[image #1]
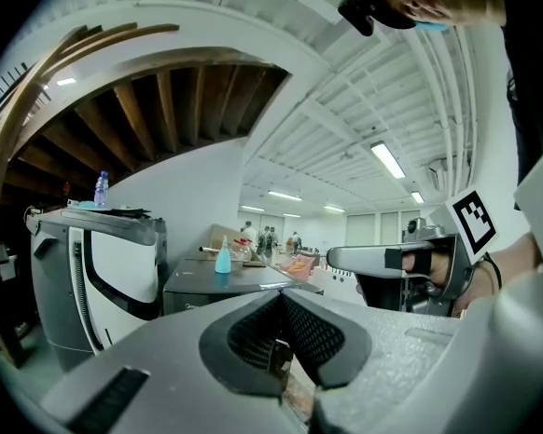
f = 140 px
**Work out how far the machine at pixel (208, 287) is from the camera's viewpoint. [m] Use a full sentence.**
Relative to the camera, the machine at pixel (208, 287) sits at a depth of 0.50 m.

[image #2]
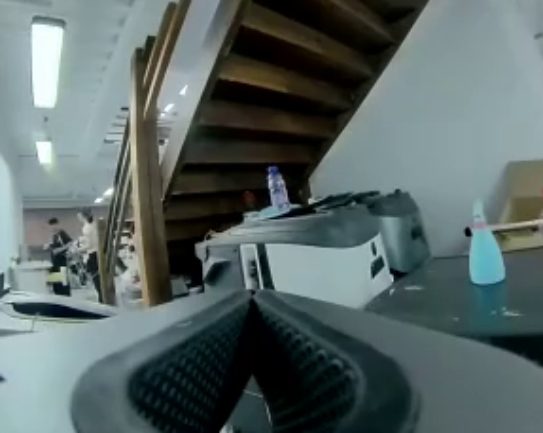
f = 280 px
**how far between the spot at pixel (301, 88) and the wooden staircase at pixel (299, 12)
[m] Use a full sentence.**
The direct distance between the spot at pixel (301, 88) and the wooden staircase at pixel (299, 12) works out to 0.48 m.

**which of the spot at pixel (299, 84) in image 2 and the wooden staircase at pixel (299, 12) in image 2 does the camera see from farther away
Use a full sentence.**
For the spot at pixel (299, 84) in image 2 versus the wooden staircase at pixel (299, 12) in image 2, the deeper object is the spot at pixel (299, 84) in image 2.

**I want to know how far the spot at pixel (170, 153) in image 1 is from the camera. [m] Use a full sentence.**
Seen from the camera, the spot at pixel (170, 153) in image 1 lies at a depth of 1.54 m.

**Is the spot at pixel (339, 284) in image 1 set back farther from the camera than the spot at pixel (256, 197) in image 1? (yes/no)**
No

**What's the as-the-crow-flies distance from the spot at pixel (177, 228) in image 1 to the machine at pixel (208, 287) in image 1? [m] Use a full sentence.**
The segment joining the spot at pixel (177, 228) in image 1 and the machine at pixel (208, 287) in image 1 has a length of 1.49 m.

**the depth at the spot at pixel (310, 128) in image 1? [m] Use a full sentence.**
The distance between the lens and the spot at pixel (310, 128) in image 1 is 1.85 m.

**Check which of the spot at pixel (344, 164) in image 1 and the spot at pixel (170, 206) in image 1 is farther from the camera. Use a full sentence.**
Of the spot at pixel (344, 164) in image 1 and the spot at pixel (170, 206) in image 1, the camera is farther from the spot at pixel (344, 164) in image 1.

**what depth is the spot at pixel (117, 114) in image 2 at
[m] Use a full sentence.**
Along the camera's viewing axis, the spot at pixel (117, 114) in image 2 is 2.92 m out.

